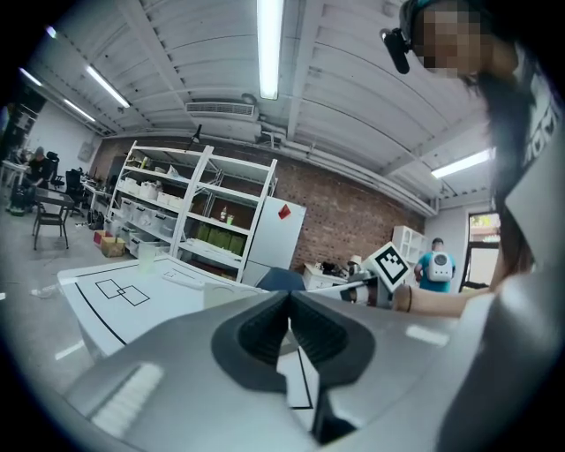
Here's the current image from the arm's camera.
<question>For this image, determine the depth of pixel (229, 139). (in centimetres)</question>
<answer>Roughly 216.4cm</answer>
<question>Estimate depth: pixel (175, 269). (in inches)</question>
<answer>Roughly 20.4in</answer>
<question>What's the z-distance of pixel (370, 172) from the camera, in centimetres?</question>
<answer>Roughly 199.2cm</answer>
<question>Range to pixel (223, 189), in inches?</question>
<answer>Roughly 62.0in</answer>
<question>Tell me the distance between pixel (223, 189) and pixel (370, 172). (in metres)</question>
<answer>Roughly 2.336m</answer>
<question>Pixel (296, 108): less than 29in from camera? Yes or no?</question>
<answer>No</answer>
